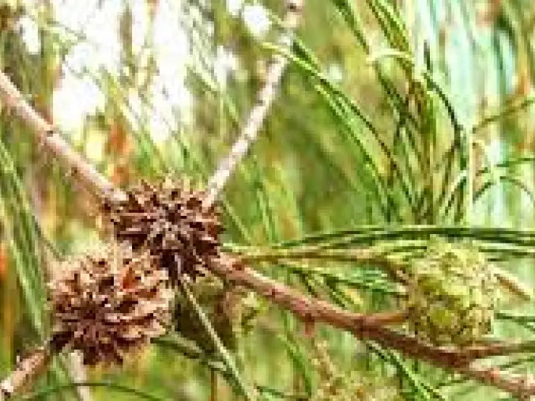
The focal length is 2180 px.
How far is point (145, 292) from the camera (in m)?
0.290
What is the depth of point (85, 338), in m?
0.288
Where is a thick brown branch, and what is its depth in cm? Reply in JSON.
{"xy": [415, 346], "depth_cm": 29.9}
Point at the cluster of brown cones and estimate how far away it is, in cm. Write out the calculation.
Pixel: (132, 271)
Opposite edges: (70, 349), (197, 191)
Apparent span = sqrt((197 - 70)**2 + (349 - 191)**2) = 203 px
True span ~ 2.7 cm
Depth = focal length * true span / apparent span = 2180 * 2.7 / 203 = 29.0 cm
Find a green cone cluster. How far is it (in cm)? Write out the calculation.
Pixel: (452, 293)
Opposite edges: (446, 241), (457, 344)
Apparent span = sqrt((457 - 446)**2 + (344 - 241)**2) = 104 px
True span ~ 1.4 cm
Depth = focal length * true span / apparent span = 2180 * 1.4 / 104 = 29.3 cm
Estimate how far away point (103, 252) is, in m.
0.292
